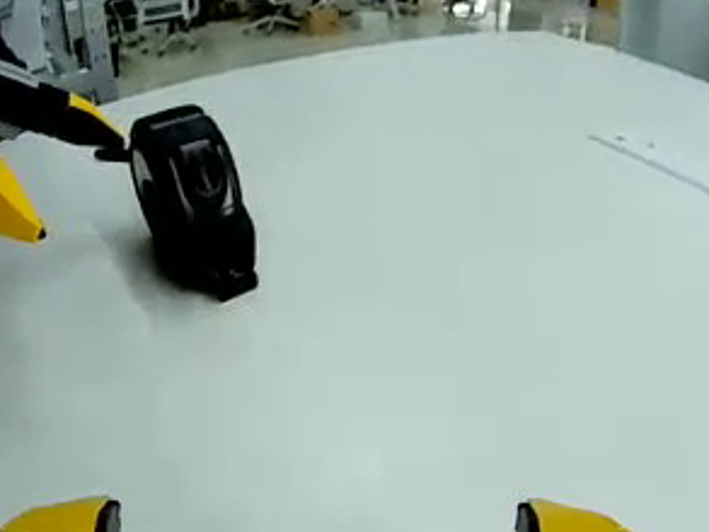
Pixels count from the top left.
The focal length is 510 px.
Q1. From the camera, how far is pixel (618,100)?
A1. roughly 56.2 centimetres

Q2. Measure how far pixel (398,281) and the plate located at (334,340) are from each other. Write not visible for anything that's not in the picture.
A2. not visible

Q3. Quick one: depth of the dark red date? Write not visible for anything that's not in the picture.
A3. not visible

